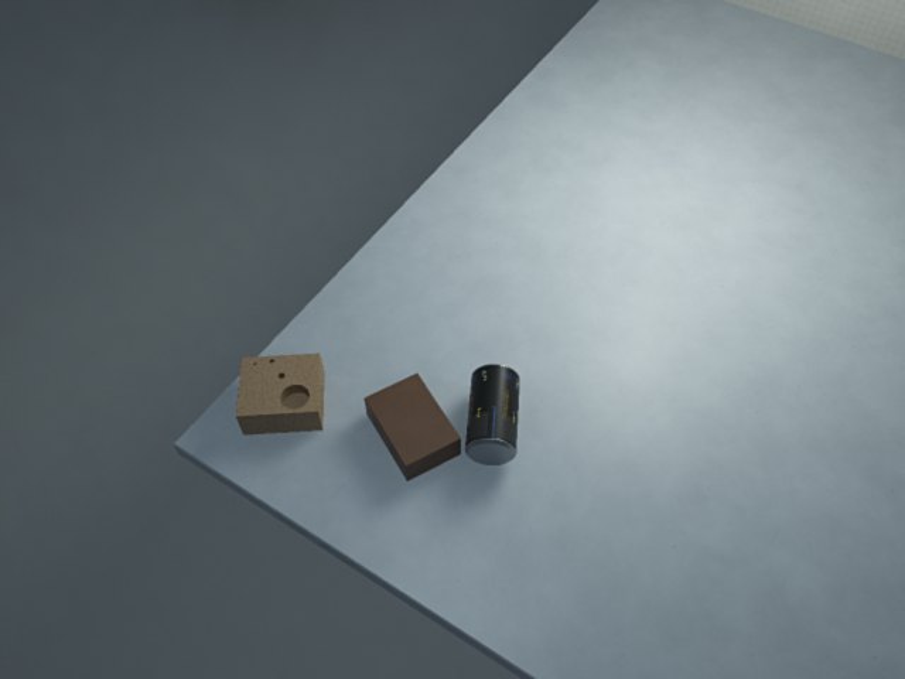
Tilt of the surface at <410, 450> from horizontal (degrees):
0
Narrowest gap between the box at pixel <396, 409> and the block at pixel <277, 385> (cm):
5.9
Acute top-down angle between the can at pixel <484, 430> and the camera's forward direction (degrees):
6
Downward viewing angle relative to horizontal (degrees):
54
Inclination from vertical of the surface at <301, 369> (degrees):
90
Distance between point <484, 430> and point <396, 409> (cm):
12.5
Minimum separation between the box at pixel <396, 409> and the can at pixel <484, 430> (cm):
0.6
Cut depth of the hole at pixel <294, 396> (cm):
2.0
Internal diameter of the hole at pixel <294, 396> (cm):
3.9
